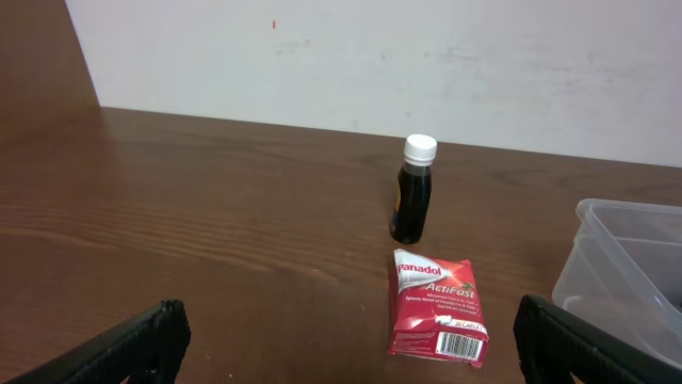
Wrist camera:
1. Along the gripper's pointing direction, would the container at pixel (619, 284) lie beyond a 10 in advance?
No.
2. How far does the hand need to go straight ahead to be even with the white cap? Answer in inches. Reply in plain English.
The white cap: 9.3 in.
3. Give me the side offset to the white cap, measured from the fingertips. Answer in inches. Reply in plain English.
2.8 in to the right, more or less.
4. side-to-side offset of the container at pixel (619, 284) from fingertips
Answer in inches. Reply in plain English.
I'd say 7.0 in to the right.
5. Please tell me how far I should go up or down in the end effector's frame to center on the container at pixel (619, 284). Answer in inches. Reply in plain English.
Go 3.1 in down.
